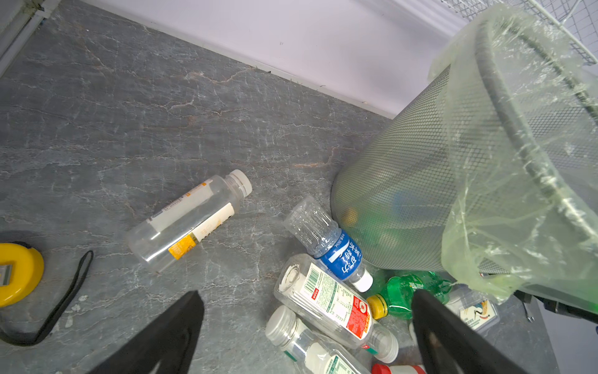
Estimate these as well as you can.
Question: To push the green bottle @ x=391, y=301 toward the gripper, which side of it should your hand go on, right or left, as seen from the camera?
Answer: Right

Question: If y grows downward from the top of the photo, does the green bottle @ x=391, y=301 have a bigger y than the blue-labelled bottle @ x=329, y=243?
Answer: Yes

